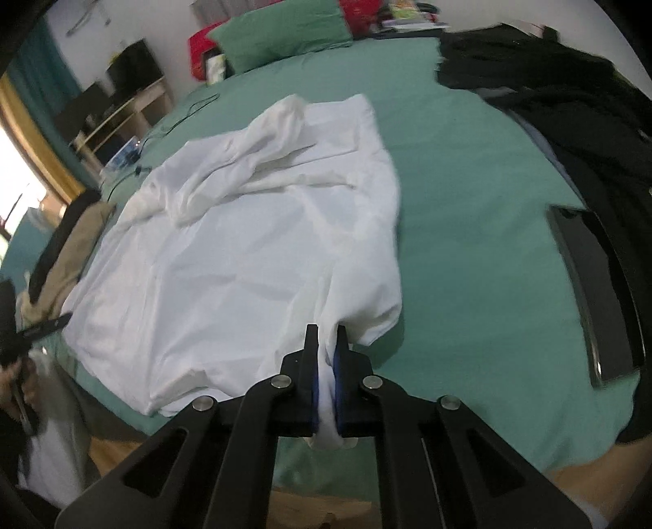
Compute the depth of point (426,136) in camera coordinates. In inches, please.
9.3in
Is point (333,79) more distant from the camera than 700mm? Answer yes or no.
no
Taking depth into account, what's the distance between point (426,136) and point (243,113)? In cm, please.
41.5cm
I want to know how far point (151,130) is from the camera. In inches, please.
32.2in
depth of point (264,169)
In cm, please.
25.7cm
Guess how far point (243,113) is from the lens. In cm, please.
45.4cm
